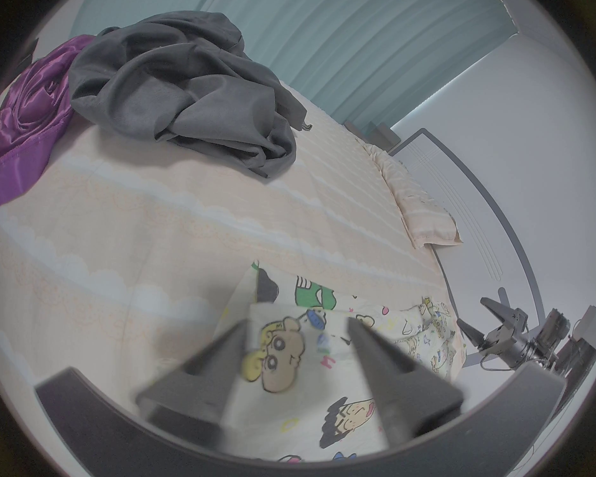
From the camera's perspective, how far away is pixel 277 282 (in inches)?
5.08

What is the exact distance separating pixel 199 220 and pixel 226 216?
24 mm

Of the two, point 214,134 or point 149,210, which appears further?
point 214,134

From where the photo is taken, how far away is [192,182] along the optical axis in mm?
126

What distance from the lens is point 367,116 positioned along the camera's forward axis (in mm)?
1194

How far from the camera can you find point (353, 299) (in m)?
0.17

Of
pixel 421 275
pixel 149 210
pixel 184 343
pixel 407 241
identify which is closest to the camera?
pixel 184 343

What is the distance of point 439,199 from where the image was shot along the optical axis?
2.530ft

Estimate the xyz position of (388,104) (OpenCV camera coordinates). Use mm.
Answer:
(782, -1170, 1062)

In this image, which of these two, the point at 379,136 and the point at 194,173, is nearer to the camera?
the point at 194,173

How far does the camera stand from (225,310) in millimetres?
98

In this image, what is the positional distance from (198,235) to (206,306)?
51 millimetres

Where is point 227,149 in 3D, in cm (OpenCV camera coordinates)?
(-7.1, -8.9, 14.5)

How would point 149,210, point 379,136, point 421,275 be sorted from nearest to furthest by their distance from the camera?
1. point 149,210
2. point 421,275
3. point 379,136

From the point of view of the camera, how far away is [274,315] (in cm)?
10.3

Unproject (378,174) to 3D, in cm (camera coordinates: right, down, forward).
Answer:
(37.7, -30.1, 69.3)

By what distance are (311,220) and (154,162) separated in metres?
0.18

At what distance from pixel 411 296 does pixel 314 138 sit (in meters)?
0.45

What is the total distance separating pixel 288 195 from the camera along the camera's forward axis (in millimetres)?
199

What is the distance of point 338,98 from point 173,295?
1.54 metres

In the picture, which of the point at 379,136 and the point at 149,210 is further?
the point at 379,136

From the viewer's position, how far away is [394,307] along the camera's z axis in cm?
23.1

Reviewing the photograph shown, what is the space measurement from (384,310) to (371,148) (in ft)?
3.07
